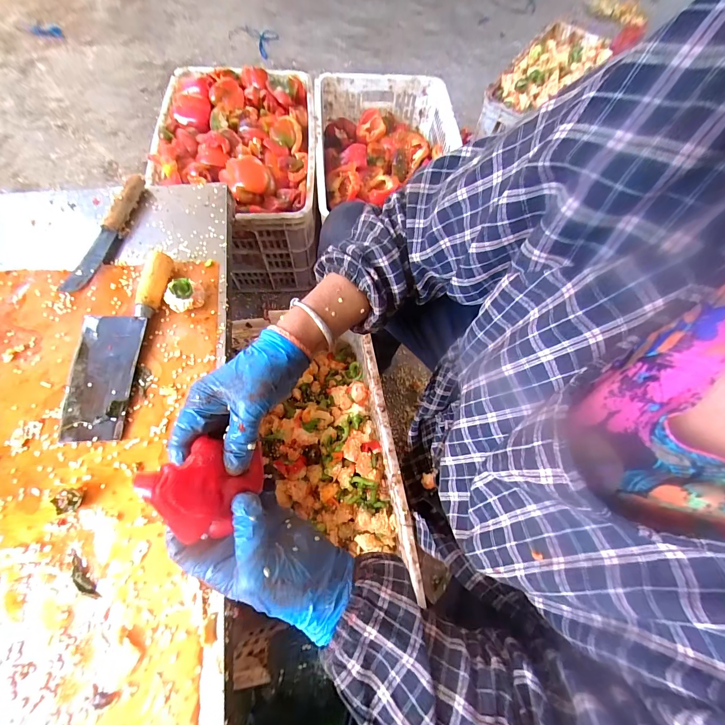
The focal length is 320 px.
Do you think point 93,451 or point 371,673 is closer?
point 371,673

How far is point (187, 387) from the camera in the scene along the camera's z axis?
434 mm

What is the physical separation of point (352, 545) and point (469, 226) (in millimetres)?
502

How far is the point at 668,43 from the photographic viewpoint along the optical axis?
14.4 centimetres

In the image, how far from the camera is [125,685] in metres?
0.31

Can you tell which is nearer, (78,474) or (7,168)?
(78,474)

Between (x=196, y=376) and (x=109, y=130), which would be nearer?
(x=196, y=376)

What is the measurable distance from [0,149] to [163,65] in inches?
26.62

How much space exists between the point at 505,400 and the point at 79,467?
0.49 meters

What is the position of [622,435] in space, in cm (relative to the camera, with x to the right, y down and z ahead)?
(14.0, 3.9, 17.4)

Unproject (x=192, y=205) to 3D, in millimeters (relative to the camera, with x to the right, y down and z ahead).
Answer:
(-294, -272, 557)

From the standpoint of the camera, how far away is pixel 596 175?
0.16 meters

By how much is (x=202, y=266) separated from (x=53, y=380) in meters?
0.25

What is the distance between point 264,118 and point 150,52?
3.625ft

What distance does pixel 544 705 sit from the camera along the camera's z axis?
0.21 m

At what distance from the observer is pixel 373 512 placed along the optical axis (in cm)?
53.4

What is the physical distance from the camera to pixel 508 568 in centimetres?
22.8

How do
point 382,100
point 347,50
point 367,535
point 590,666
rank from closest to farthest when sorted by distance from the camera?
point 590,666 → point 367,535 → point 382,100 → point 347,50

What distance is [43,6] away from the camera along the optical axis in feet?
4.78

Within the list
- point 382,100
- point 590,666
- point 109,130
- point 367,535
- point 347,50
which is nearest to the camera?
point 590,666

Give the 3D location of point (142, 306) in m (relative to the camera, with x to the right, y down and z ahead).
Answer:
(-0.306, -0.078, 0.449)

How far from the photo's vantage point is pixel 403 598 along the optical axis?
0.25 meters
